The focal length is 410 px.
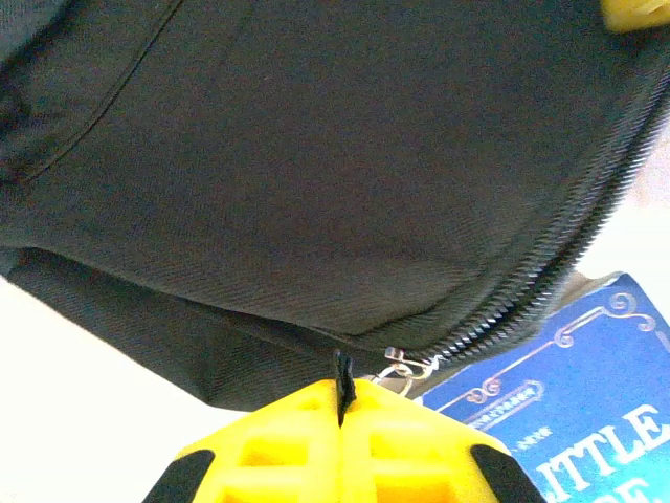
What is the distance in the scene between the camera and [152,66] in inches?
8.30

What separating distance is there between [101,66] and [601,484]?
292mm

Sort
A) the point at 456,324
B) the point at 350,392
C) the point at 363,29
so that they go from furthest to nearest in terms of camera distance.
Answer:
1. the point at 363,29
2. the point at 456,324
3. the point at 350,392

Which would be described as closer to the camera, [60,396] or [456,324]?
[456,324]

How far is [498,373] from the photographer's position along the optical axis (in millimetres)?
158

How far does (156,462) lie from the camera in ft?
0.55

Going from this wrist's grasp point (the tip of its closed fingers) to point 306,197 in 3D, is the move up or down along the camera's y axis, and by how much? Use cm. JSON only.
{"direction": "up", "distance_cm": 5.7}

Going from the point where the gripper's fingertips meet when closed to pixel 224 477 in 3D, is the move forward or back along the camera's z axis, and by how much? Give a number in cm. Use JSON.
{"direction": "back", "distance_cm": 3.6}

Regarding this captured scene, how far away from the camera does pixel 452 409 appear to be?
157mm

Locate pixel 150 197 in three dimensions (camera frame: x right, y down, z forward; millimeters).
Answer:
(-85, -24, 188)

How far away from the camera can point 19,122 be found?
200 millimetres

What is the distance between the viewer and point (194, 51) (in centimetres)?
21.1

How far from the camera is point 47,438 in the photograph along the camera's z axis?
170 mm

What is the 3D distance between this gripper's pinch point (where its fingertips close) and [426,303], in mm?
39

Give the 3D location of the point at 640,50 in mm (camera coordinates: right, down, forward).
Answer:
(97, -63, 130)

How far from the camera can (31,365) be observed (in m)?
0.18

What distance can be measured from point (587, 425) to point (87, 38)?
29.2cm

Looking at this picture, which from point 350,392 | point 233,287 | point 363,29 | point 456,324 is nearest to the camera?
point 350,392

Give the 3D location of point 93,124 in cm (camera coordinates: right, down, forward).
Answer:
(-12.2, -6.3, 20.5)

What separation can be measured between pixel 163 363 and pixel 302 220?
84 mm

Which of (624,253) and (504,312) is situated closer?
(504,312)

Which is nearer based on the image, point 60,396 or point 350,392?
point 350,392

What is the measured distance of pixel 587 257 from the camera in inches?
6.96

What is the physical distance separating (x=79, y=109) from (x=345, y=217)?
0.15 m

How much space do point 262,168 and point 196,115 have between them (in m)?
0.05

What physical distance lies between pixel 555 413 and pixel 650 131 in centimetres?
10.3

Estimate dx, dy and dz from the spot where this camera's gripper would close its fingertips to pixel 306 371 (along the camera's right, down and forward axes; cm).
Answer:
(-1.3, 1.2, 6.4)
